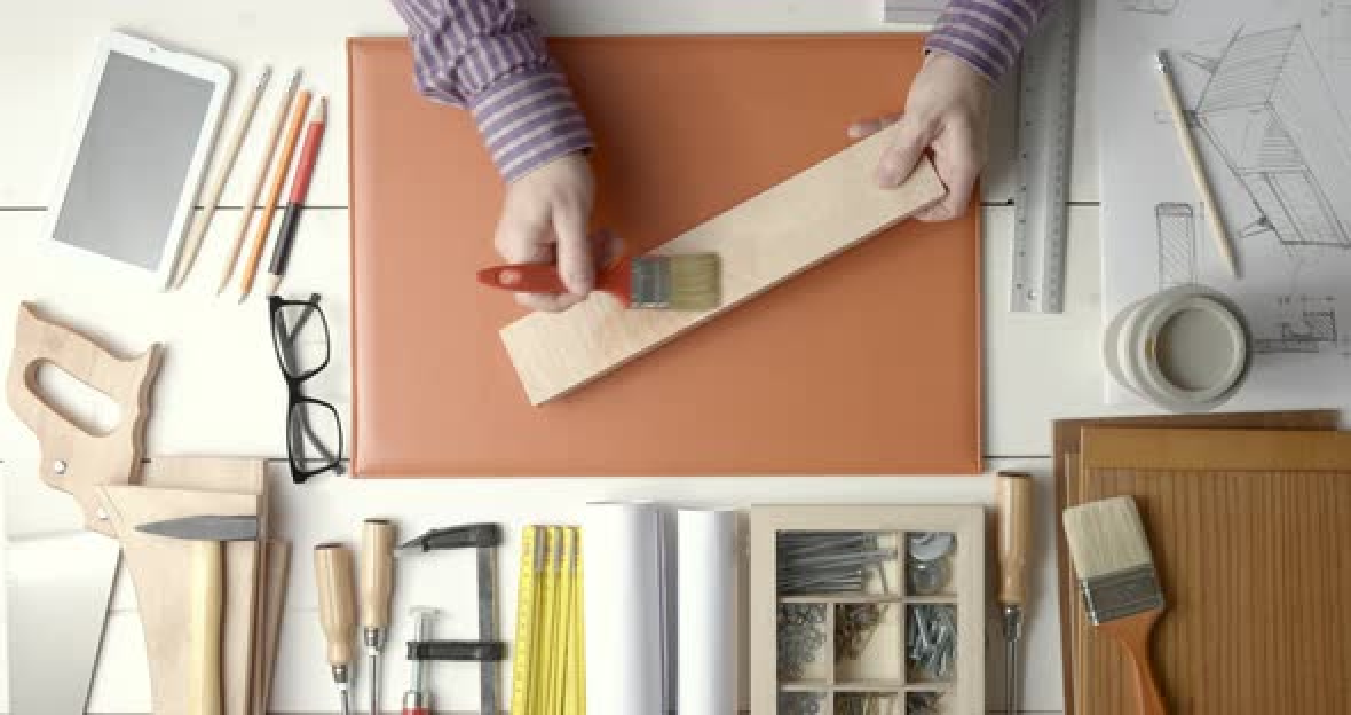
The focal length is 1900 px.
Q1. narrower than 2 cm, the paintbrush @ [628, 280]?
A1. No.

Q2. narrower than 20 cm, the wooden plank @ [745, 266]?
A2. Yes.

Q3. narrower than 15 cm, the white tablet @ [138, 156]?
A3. Yes.

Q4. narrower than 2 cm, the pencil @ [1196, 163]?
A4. Yes.

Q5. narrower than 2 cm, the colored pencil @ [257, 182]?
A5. Yes.

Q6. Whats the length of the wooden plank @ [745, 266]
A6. About 13.5 in.

